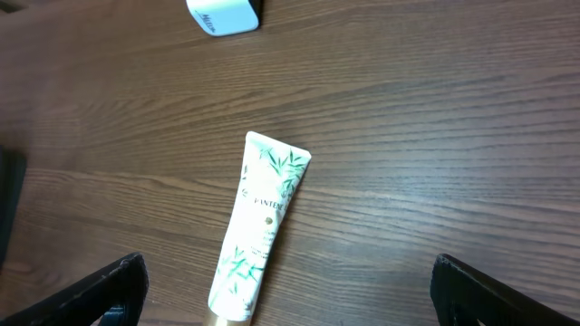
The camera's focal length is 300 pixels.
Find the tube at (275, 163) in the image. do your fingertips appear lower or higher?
lower
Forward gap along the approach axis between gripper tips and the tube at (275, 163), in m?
0.205
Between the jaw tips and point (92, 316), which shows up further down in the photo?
point (92, 316)
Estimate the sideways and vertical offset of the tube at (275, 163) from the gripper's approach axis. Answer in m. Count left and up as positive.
[+0.014, -0.057]
